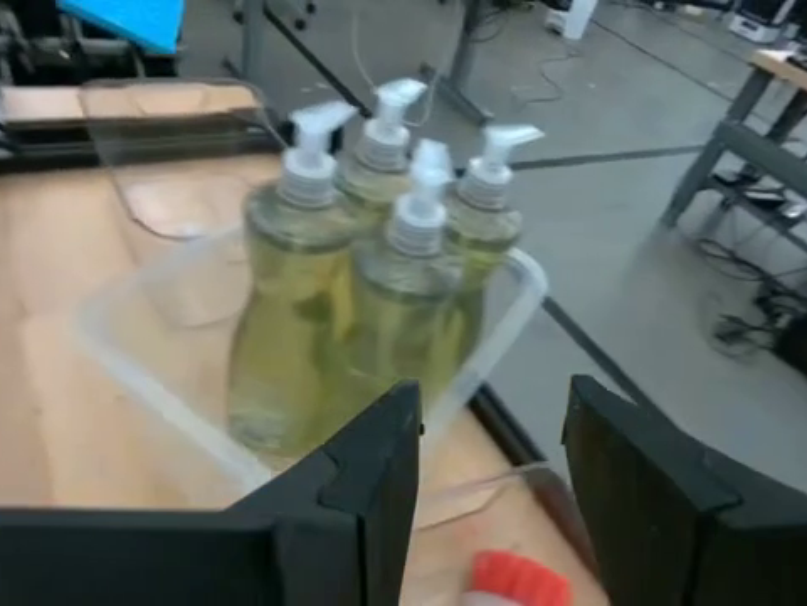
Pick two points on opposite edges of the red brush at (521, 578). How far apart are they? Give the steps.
Physical size ≈ 5.8 cm
Edges: (471, 578), (564, 578)
Size in the image = 564 − 471 = 93 px
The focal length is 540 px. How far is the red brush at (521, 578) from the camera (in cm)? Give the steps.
Depth = focal length × physical size ÷ size in the image = 540 × 5.8 ÷ 93 = 33.7 cm
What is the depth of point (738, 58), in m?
5.210
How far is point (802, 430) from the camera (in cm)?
187.5
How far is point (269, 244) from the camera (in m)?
0.280
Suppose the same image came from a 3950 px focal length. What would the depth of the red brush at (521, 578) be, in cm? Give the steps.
Depth = focal length × physical size ÷ size in the image = 3950 × 5.8 ÷ 93 = 246.3 cm
